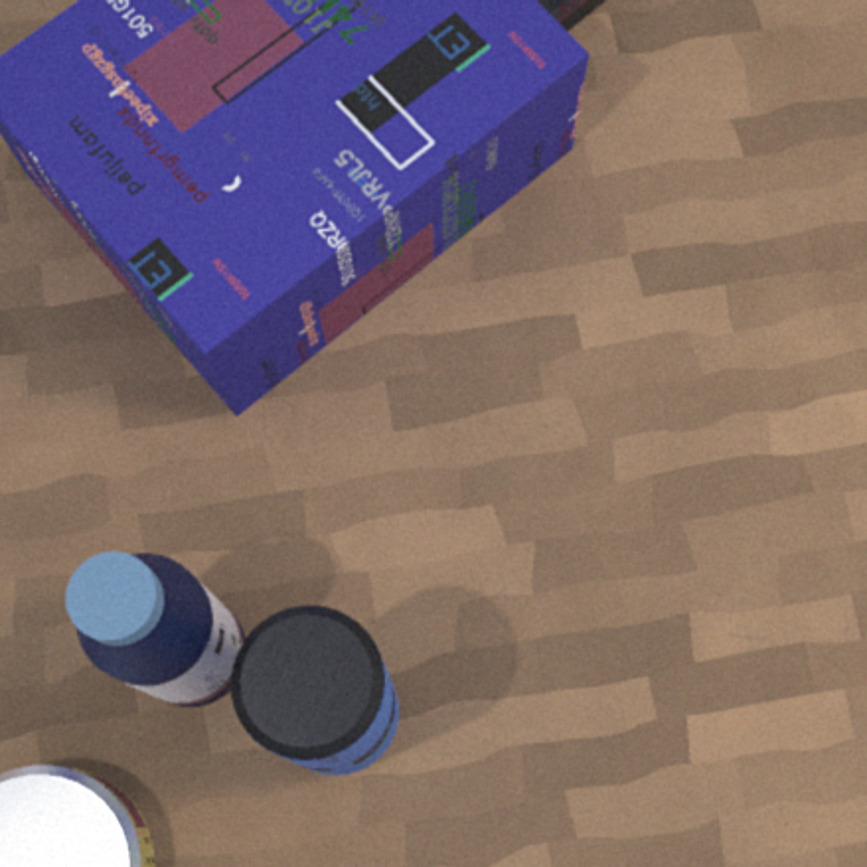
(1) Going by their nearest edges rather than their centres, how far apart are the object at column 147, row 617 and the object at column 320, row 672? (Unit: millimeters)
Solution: 19
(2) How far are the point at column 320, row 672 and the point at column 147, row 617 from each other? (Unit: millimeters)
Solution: 61
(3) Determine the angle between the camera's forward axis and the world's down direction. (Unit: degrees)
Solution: 17
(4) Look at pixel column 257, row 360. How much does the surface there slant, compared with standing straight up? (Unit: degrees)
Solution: 0
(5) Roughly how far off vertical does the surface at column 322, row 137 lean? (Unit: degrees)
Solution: 90
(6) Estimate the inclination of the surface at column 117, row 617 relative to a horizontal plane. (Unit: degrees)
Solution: 0
